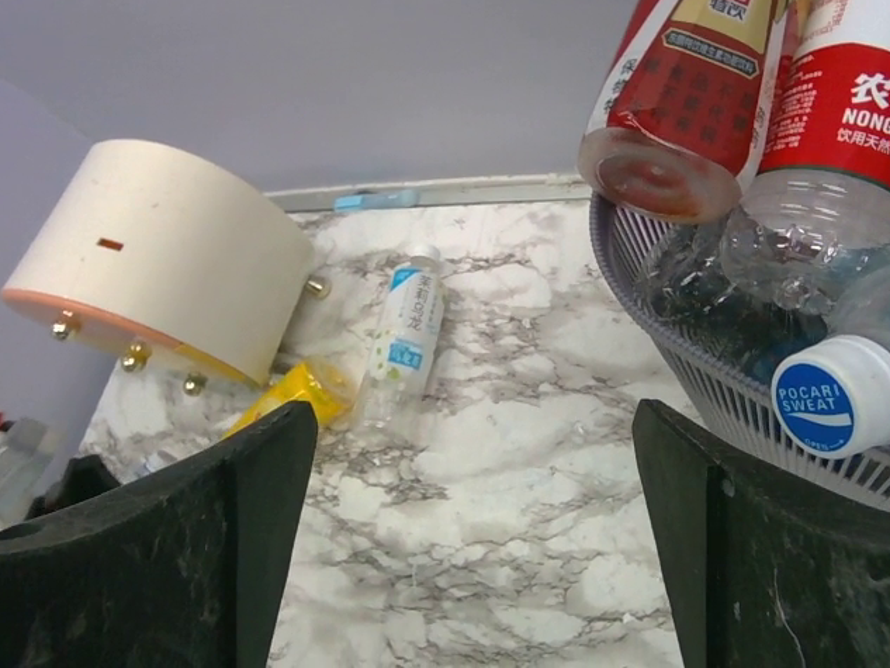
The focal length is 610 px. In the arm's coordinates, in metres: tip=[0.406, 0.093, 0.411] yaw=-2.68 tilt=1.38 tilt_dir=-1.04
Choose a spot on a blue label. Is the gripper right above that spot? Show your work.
Blue label: at (816, 408)
Where the gripper would land: (675, 577)
Offset right in the image ≈ 0.080 m
Offset up in the image ≈ 0.002 m
Image right, in the arm's axes = (cos(yaw), sin(yaw)) = (cos(-2.68), sin(-2.68)) = (-0.895, -0.445)
Image up, in the arm's axes = (-sin(yaw), cos(yaw)) = (0.445, -0.895)
Move = offset right * image right + offset up * image up = 0.080 * (-0.895, -0.445) + 0.002 * (0.445, -0.895) = (-0.071, -0.037) m
New position = tip + move = (0.406, 0.093) + (-0.071, -0.037) = (0.335, 0.056) m
Distance to move = sqrt((-0.071)^2 + (-0.037)^2) = 0.080 m
Lined up (within 0.02 m)? 0.080 >= 0.02, so no
